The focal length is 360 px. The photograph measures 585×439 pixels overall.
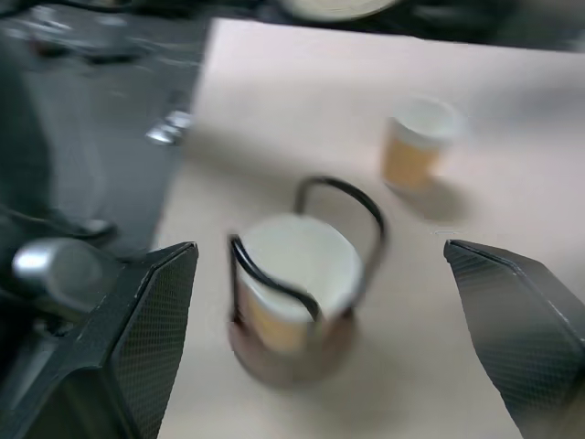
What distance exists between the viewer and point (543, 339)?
6.6 centimetres

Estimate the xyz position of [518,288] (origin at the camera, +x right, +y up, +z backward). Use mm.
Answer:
(47, -14, -73)

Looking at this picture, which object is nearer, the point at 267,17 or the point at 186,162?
the point at 186,162

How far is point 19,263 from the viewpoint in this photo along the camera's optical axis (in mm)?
398

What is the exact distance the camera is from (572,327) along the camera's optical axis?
0.201ft

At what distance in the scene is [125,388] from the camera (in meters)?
0.060

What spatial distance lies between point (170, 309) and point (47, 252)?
0.391 metres

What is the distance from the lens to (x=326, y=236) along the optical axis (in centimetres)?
21.4

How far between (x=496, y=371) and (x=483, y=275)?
0.070 feet

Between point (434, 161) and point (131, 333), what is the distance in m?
0.365

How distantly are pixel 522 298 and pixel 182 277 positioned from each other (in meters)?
0.076

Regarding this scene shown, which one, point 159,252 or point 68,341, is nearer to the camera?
point 68,341

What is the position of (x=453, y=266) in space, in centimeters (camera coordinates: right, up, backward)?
(4.6, -1.3, -10.0)

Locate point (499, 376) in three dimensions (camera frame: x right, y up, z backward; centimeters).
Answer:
(4.6, -3.4, -7.7)

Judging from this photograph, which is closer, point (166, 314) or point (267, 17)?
point (166, 314)

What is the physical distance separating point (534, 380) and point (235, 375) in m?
0.231

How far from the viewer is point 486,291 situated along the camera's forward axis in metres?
0.084

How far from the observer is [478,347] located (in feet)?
0.283

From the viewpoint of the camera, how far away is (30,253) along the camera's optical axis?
399 mm

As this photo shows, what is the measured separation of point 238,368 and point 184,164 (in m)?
0.236

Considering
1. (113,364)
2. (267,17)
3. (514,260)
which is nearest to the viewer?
(113,364)

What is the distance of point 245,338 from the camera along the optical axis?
0.924 feet

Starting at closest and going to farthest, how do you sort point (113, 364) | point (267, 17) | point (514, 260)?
point (113, 364), point (514, 260), point (267, 17)
